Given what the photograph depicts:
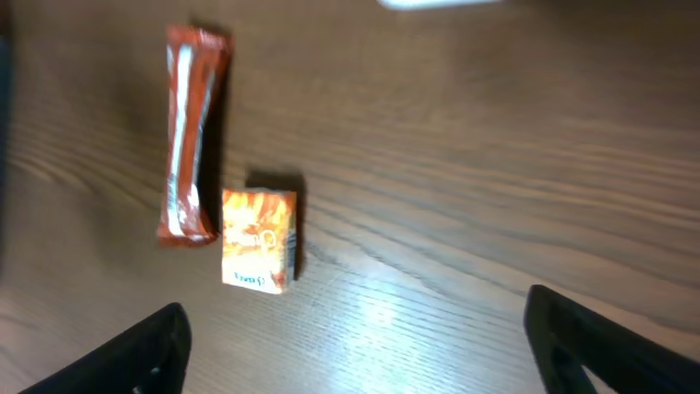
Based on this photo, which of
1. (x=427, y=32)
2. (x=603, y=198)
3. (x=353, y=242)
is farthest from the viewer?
(x=353, y=242)

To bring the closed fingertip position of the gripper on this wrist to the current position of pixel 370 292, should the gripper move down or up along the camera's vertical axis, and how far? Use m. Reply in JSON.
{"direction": "down", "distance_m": 0.036}

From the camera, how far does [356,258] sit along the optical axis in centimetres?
25.8

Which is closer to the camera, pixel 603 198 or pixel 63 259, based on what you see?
pixel 603 198

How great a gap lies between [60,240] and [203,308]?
0.626ft

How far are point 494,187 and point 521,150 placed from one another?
27 millimetres

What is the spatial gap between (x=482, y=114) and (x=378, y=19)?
93 mm

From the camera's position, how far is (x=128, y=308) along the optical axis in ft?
1.132

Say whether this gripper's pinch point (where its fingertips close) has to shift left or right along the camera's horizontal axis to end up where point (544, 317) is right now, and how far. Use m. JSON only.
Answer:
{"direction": "right", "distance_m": 0.046}

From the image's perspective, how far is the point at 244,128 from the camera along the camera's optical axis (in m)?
0.278

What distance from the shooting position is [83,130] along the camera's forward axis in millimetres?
338

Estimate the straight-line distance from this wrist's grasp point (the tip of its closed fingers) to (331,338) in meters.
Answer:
0.193

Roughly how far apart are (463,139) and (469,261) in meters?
0.078

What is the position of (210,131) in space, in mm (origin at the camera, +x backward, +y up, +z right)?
(-290, 52, -111)

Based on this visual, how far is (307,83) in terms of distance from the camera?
0.839 feet

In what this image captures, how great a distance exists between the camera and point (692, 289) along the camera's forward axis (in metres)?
0.193

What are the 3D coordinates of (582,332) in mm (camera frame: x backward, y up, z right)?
(-70, -27, 47)

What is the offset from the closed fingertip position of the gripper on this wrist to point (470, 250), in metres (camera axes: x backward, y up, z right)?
(-0.135, -0.001, 0.081)

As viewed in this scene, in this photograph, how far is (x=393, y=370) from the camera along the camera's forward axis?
0.845 feet

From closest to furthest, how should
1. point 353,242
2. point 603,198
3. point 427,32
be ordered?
point 603,198 → point 427,32 → point 353,242

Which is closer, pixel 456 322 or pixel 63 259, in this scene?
pixel 456 322

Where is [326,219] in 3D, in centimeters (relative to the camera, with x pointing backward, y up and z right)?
(-26.3, -1.8, -1.5)

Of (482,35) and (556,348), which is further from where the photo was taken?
(482,35)

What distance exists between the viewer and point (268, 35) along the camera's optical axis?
0.262 metres

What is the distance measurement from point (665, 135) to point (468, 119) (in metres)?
0.102

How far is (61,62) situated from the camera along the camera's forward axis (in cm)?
34.1
